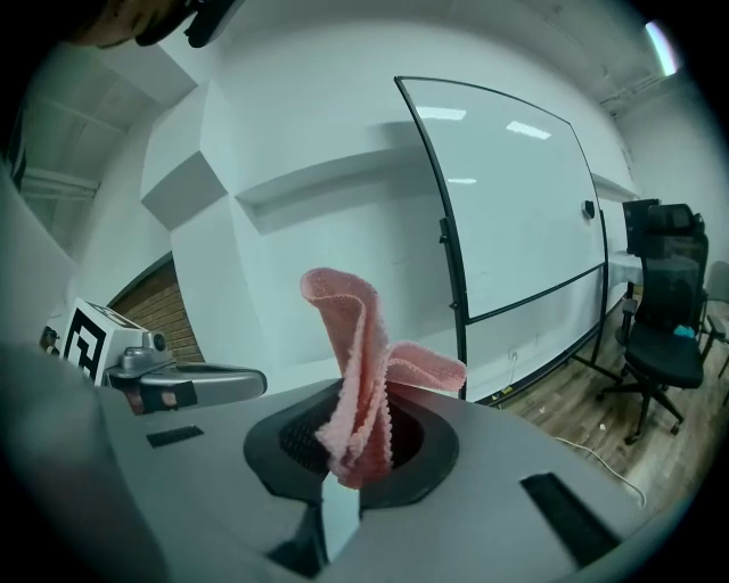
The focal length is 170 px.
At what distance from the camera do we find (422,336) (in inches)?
31.49

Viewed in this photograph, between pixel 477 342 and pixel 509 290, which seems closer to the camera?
pixel 509 290

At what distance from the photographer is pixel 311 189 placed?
68.1 cm

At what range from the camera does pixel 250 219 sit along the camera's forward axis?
635 millimetres

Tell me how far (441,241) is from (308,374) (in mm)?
596

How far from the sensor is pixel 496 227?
441 millimetres

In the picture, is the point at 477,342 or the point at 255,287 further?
the point at 477,342

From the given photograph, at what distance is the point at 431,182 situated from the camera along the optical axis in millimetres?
691

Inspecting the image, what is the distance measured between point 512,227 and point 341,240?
651mm

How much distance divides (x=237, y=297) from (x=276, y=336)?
225mm

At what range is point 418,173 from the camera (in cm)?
68.3

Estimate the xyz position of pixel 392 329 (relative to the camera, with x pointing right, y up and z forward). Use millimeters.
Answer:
(137, -175, 788)

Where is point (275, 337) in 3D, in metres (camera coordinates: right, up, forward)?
(-0.370, -0.190, 0.662)

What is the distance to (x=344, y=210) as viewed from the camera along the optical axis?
70.2 cm

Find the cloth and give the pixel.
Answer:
(361, 353)

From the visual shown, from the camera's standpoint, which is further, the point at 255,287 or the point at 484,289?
the point at 255,287

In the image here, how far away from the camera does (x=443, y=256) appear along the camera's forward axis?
0.75m

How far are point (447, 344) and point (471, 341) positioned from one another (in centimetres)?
14.7
